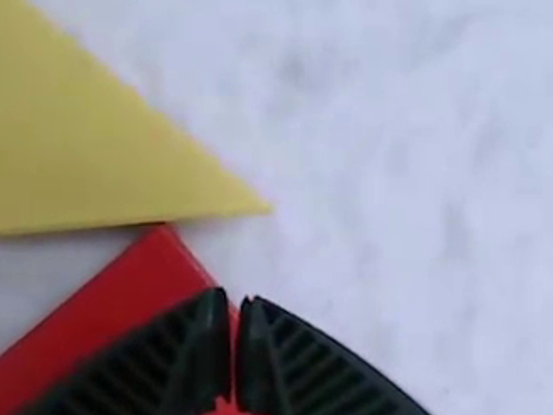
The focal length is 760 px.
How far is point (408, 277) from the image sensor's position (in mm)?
160

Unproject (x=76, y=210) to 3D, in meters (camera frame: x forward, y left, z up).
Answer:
(0.152, 0.040, -0.001)

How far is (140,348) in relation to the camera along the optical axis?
0.115 metres

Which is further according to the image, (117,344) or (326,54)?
(326,54)

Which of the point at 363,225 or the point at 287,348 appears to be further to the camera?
the point at 363,225

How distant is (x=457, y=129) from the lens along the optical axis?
16.1 cm

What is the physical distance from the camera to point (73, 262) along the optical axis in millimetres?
159

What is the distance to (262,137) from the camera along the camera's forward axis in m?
0.161

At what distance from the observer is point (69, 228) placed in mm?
153

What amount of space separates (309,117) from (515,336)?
2.47 inches

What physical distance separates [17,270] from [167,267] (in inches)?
1.29

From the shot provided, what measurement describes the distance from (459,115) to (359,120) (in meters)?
0.021

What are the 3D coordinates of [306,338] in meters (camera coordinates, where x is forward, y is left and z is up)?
(0.117, -0.005, -0.020)

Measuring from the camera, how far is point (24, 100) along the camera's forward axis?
6.06 inches

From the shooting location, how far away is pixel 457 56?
162mm
